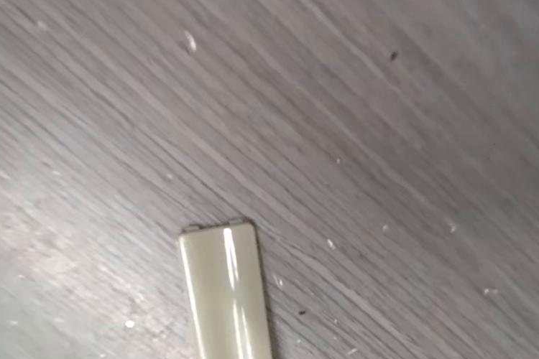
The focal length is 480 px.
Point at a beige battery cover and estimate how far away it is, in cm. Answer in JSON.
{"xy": [219, 252], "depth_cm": 14.7}
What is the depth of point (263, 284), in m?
0.153
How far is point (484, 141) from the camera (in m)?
0.143
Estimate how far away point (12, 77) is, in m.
0.134
